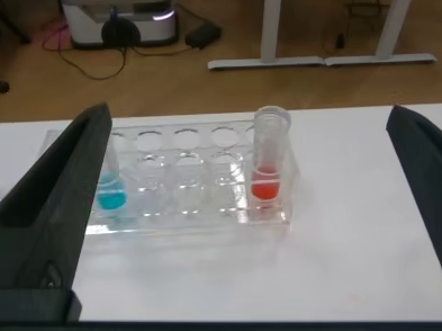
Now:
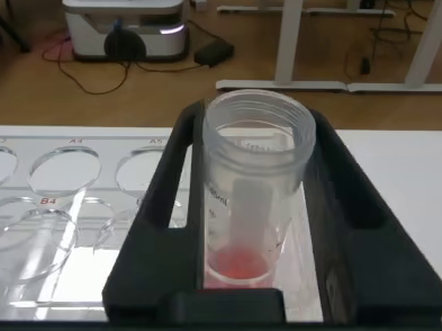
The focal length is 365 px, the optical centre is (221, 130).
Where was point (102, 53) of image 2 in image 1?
[100, 41]
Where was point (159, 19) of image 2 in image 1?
[150, 6]
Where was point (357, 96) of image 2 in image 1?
[333, 68]
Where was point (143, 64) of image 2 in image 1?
[139, 49]
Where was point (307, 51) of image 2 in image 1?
[288, 28]
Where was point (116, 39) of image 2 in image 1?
[113, 28]
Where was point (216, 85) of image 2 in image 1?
[208, 65]
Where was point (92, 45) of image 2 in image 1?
[90, 34]
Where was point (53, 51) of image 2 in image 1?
[52, 40]
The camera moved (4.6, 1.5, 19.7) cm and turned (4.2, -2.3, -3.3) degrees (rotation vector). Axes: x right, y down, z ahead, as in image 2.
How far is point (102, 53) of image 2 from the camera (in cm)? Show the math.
Match in image 1: (100, 41)
Lens distortion: small
Without the rotation = (100, 41) rotated by (-4.2, 2.3, 3.3) degrees = (122, 64)
Parallax in x = 122 - 102 = 20 px
Pixels from centre = 122 - 221 = -99 px
Depth = (focal length * move right - pixels from centre * move ahead) / parallax = (365 * 4.6 - (-99) * 19.7) / 20 = (1679 - (-1950.3)) / 20 = 3629.3 / 20 = 181.5 cm
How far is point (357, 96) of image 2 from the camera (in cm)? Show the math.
Match in image 1: (333, 68)
Lens distortion: small
Without the rotation = (333, 68) rotated by (-4.2, 2.3, 3.3) degrees = (351, 102)
Parallax in x = 351 - 357 = -6 px, too small to triangulate
Depth ~ 163.3 cm
